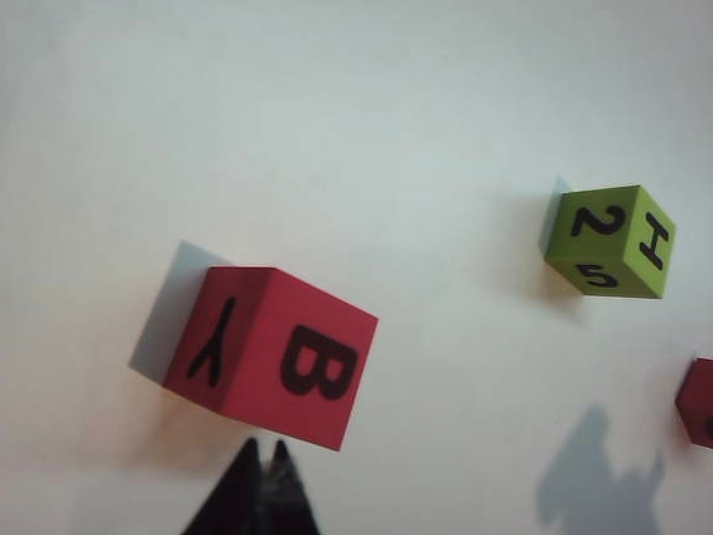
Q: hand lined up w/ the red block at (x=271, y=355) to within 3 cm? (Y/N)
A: N
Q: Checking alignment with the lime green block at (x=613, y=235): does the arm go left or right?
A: right
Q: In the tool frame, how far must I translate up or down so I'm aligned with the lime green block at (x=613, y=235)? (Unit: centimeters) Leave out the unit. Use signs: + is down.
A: 8.4
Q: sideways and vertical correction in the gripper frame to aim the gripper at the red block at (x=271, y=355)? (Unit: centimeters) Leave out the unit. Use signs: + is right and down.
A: (-0.7, 4.7)
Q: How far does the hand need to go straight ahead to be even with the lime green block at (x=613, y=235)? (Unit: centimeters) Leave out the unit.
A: 22.9
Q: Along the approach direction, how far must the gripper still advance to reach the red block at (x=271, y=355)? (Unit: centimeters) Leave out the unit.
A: 8.1
